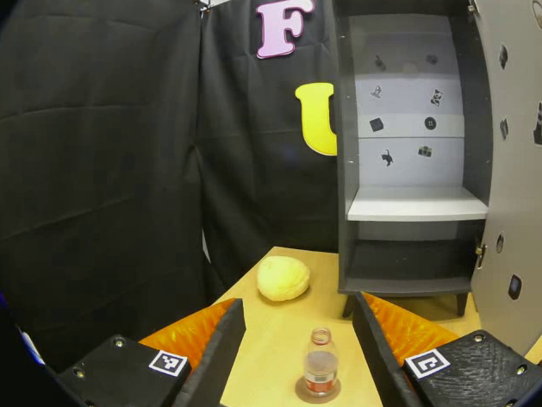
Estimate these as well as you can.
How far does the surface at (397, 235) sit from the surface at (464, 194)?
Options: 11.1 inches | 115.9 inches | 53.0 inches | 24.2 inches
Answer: 11.1 inches
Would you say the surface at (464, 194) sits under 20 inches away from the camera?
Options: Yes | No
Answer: No
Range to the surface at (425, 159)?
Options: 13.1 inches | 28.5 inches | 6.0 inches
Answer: 28.5 inches
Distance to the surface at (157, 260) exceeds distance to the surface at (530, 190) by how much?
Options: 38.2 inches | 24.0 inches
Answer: 38.2 inches
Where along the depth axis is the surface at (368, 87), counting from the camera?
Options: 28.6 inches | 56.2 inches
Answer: 28.6 inches
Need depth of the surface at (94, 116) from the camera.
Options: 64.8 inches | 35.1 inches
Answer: 35.1 inches
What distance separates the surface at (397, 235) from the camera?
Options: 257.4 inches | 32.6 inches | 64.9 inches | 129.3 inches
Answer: 32.6 inches
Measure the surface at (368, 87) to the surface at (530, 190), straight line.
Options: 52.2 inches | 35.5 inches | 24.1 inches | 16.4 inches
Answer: 24.1 inches
